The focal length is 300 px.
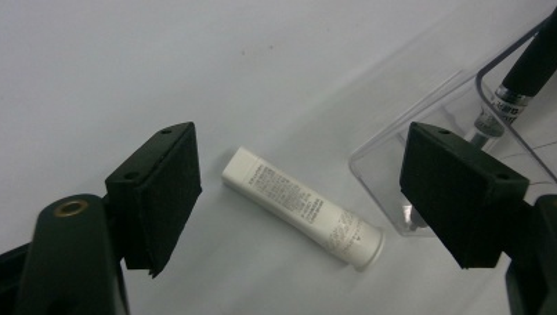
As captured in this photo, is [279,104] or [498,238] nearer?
[498,238]

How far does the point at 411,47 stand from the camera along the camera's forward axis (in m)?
0.219

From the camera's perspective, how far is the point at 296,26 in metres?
0.206

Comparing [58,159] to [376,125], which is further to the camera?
[376,125]

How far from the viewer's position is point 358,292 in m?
0.166

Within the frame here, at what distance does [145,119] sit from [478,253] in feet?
0.545

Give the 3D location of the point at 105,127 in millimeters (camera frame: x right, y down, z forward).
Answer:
(-97, -17, 167)

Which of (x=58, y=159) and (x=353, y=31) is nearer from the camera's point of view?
(x=58, y=159)

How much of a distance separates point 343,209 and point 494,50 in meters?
0.191

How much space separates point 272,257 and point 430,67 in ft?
0.574

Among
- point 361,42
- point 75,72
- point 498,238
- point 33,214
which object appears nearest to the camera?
point 498,238

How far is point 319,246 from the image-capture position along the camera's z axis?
170 millimetres

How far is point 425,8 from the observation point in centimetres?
23.2

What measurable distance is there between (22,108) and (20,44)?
0.133 ft

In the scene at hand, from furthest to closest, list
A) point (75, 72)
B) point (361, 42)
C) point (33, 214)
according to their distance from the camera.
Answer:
point (361, 42)
point (75, 72)
point (33, 214)

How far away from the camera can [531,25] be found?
246 millimetres

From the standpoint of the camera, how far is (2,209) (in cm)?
14.8

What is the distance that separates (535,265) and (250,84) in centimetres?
16.0

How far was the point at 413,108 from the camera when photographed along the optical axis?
0.204 meters

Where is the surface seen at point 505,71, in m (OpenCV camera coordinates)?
(0.080, -0.030, 0.104)

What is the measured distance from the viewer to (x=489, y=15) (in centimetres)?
24.2

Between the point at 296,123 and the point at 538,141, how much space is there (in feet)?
0.588

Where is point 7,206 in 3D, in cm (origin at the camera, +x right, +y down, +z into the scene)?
(-13.5, 2.5, 14.9)
